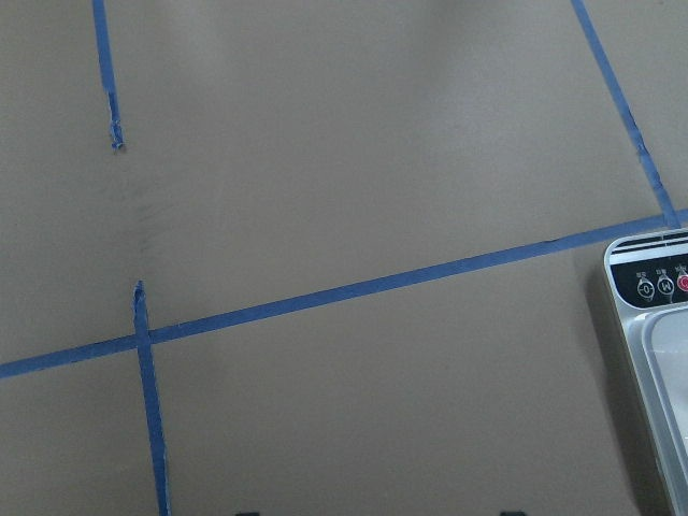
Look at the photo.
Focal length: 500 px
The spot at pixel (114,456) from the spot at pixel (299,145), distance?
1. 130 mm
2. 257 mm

2. 257 mm

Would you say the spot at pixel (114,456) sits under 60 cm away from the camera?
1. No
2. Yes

2. Yes

